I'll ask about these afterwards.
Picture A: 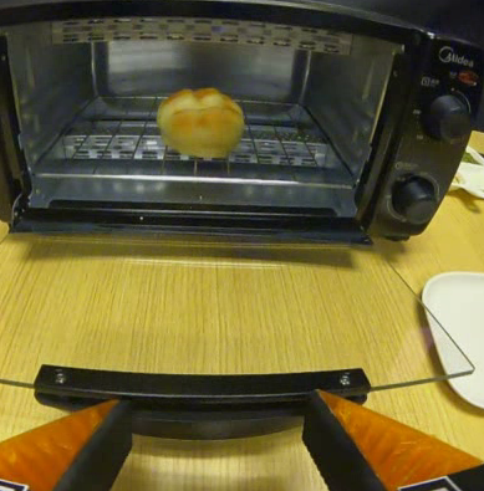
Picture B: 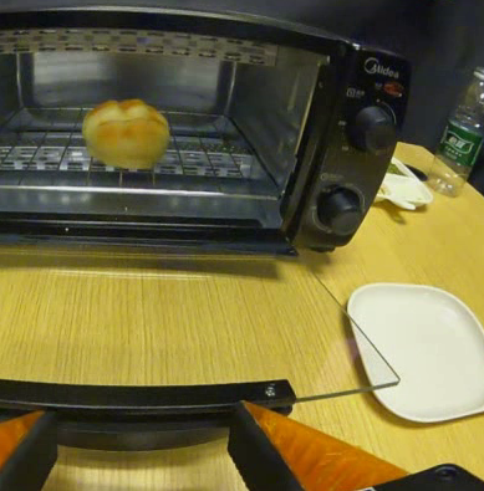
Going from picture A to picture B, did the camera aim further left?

no

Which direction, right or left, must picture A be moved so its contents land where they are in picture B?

left

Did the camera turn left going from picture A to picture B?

no

